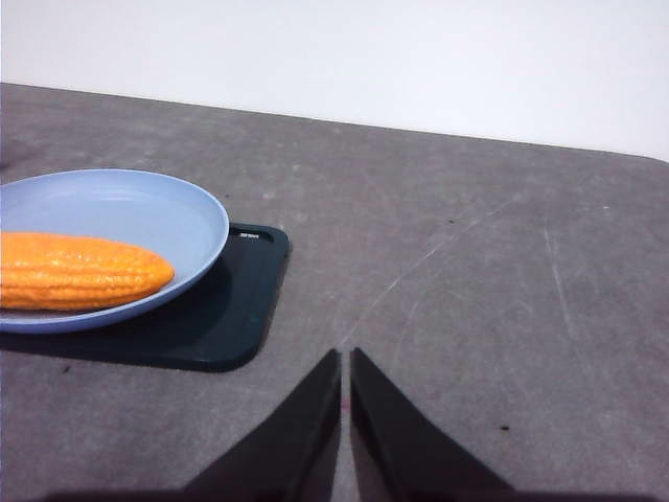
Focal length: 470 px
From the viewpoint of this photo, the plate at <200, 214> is 0.39 m away.
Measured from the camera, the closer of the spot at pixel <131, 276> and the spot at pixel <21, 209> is the spot at pixel <131, 276>.
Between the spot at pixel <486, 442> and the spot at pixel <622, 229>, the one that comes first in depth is the spot at pixel <486, 442>.
